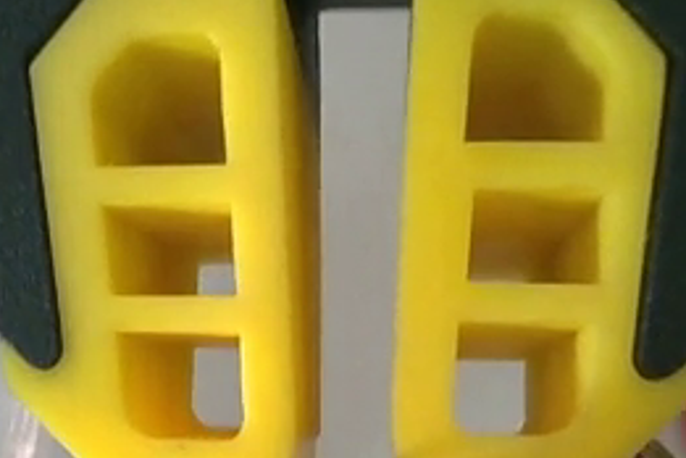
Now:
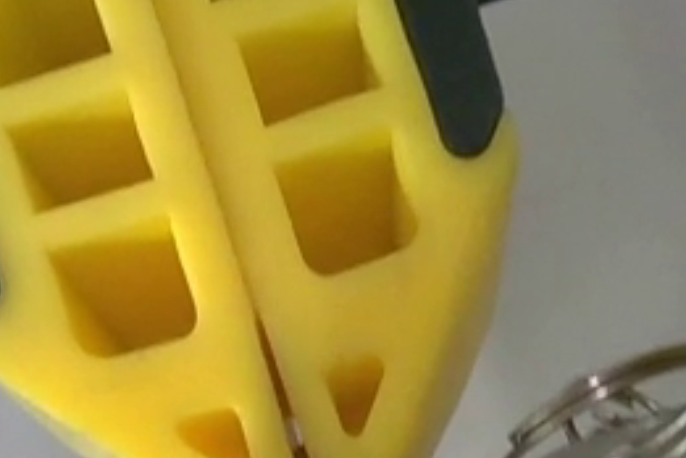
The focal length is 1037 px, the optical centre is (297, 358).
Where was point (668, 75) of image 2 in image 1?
out of view
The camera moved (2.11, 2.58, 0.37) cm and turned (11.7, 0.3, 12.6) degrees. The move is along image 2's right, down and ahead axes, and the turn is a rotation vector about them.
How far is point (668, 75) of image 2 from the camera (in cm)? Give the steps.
Match in image 1: out of view, so can't triangulate
Estimated depth: about 31.0 cm
